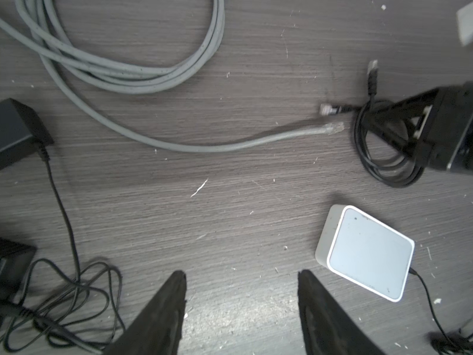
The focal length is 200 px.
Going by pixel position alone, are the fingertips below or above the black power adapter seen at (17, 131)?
below
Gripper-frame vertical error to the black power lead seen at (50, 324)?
0.085 metres down
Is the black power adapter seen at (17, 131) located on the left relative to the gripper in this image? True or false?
true
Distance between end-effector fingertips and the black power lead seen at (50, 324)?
roughly 0.173 metres
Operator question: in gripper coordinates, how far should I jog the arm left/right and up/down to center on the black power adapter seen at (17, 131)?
0.174 metres left, 0.043 metres up
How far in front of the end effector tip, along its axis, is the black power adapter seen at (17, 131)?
roughly 0.093 metres
